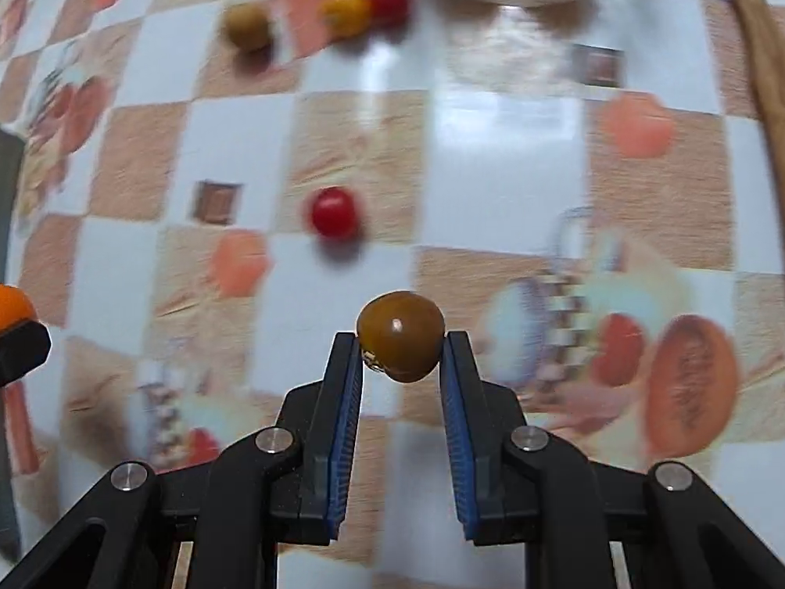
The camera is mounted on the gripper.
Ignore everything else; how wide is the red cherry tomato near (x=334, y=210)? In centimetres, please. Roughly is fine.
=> 2 cm
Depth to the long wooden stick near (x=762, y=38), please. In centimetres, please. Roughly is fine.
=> 16 cm
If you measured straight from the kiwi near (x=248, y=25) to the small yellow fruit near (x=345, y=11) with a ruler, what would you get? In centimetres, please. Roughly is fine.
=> 5 cm
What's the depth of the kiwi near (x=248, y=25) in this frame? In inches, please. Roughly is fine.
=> 8 in
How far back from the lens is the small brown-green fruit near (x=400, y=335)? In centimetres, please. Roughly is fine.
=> 11 cm
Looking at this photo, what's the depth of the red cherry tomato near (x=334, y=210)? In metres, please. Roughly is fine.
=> 0.18 m
